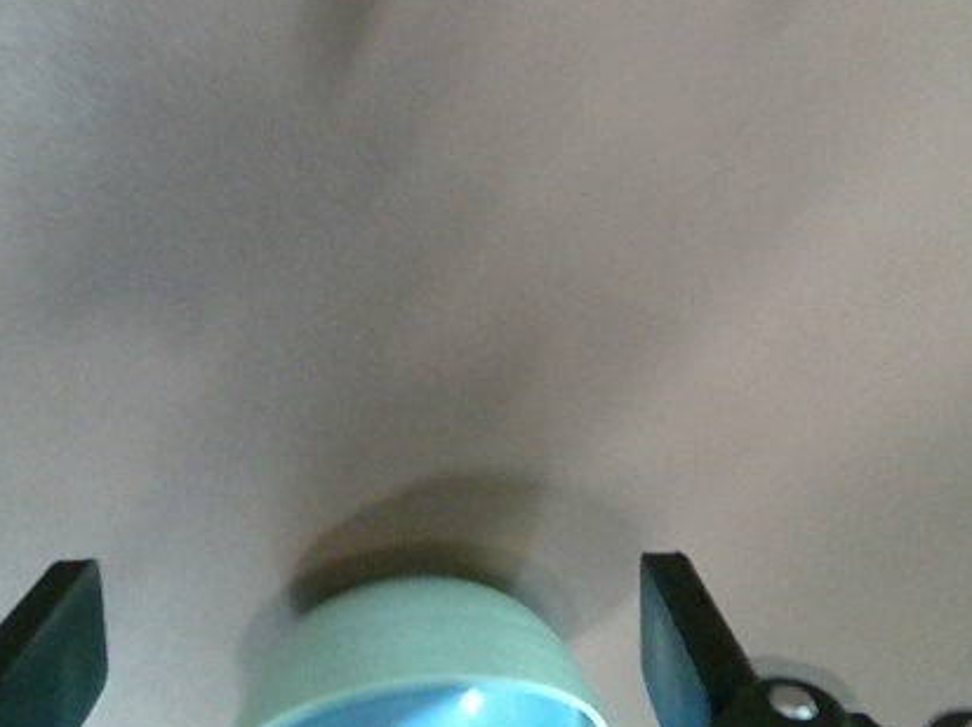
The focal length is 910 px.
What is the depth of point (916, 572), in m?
0.392
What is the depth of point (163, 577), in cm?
32.6
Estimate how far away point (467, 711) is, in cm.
35.6
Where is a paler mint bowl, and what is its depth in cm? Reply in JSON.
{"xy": [365, 683], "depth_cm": 28.6}
